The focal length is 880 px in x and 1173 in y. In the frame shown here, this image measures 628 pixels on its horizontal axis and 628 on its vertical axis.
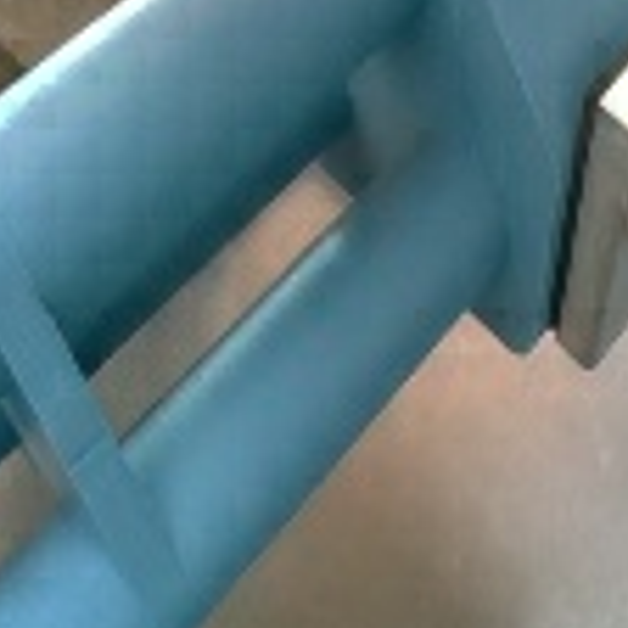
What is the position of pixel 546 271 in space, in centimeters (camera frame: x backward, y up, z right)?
(-13.1, 0.5, 3.6)

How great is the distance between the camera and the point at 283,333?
12.1 cm

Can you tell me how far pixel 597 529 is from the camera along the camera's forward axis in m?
0.208

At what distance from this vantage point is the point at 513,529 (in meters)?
0.211

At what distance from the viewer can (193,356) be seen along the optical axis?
9.71 inches

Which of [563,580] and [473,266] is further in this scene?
[563,580]

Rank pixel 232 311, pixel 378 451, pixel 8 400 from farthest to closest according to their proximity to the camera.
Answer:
pixel 232 311, pixel 378 451, pixel 8 400

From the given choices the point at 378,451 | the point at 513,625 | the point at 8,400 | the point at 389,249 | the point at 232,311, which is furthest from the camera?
the point at 232,311

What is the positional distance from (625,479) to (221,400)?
135mm

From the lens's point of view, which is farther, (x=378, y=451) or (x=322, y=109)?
(x=378, y=451)

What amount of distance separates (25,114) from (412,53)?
0.057 m

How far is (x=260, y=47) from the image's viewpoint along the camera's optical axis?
0.368 ft

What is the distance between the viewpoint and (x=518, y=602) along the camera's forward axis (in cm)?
20.2

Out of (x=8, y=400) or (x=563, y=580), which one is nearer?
(x=8, y=400)

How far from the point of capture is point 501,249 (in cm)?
13.5

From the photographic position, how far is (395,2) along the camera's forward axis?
12.2 centimetres

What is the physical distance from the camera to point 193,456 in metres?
0.113

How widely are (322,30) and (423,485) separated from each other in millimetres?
122

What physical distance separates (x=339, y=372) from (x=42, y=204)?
0.042 metres

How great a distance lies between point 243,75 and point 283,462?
0.038m

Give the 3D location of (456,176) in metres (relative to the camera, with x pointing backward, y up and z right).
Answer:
(-0.131, 0.016, 0.022)

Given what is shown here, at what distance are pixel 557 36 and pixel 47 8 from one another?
0.776 feet

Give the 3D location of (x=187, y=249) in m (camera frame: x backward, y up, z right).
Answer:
(-0.113, 0.006, -0.016)
